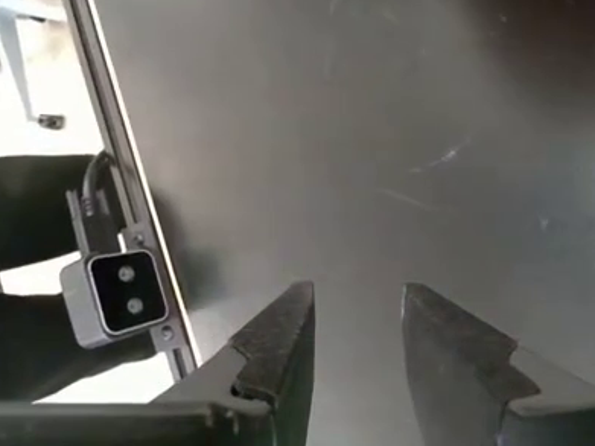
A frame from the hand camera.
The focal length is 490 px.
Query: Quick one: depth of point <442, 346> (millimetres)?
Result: about 77 millimetres
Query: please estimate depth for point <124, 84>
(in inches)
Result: about 13.9 inches
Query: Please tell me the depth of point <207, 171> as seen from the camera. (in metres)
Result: about 0.318 metres
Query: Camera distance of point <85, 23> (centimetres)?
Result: about 36.4 centimetres
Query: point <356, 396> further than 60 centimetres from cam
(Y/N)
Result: N
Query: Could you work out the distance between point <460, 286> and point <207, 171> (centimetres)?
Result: about 17.0 centimetres
